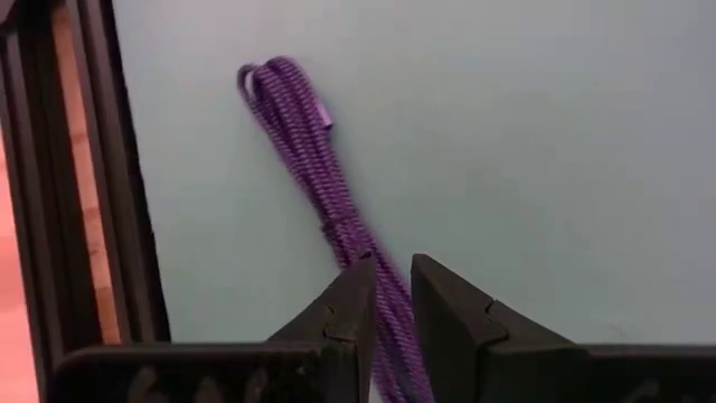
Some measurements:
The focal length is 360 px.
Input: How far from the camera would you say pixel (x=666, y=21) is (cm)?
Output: 13.1cm.
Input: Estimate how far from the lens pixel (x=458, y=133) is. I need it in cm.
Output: 14.8cm.
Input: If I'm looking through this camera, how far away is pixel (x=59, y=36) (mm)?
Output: 198mm.
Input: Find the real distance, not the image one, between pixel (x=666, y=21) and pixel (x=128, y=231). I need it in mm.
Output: 250mm.
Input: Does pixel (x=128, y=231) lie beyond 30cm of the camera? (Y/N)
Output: N.
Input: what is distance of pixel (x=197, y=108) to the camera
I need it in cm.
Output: 18.0cm.
